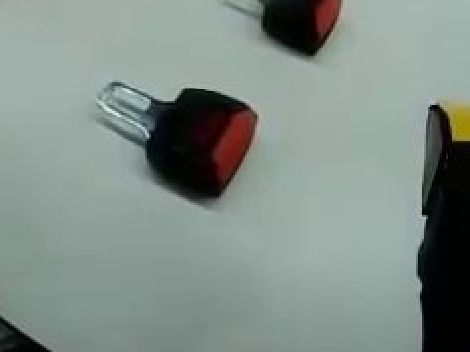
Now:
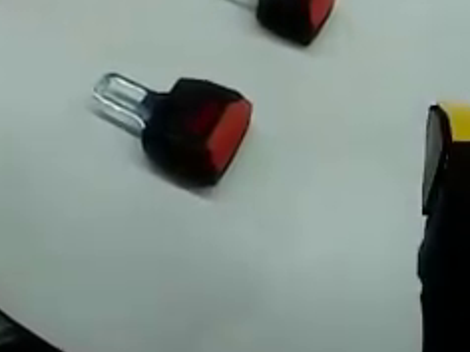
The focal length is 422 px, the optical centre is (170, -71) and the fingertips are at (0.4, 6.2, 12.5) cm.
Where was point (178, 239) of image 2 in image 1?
[181, 248]
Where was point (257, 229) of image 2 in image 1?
[260, 238]
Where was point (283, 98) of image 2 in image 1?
[288, 107]
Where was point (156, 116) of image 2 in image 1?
[161, 126]
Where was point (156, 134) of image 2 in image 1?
[161, 145]
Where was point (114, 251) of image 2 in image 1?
[118, 260]
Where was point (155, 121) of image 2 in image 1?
[160, 131]
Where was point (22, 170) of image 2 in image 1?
[26, 178]
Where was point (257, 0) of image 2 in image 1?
[263, 9]
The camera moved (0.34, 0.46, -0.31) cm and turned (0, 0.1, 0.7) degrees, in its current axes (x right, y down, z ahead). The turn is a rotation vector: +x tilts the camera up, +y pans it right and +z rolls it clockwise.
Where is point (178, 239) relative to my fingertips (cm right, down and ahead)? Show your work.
Match in image 1: (181, 248)
Lens distortion: too large to triangulate
Depth by eye ≈ 16.5 cm
Right of the camera ≈ 0.4 cm
Down from the camera ≈ 15.2 cm
From the fingertips = (right, down, depth) − fingertips = (0.4, 15.2, 16.5) − (0.4, 6.2, 12.5) = (0.0, 9.0, 4.0) cm
If I closed now, would that point be between the fingertips? no
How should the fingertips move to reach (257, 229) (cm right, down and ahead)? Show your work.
Match in image 1: (260, 238)
Lens distortion: too large to triangulate
Depth by eye ≈ 16.8 cm
Right of the camera ≈ 4.4 cm
Down from the camera ≈ 15.0 cm
From the fingertips = (right, down, depth) − fingertips = (4.4, 15.0, 16.8) − (0.4, 6.2, 12.5) = (4.0, 8.8, 4.3) cm
If I closed now, would that point be between the fingertips? no
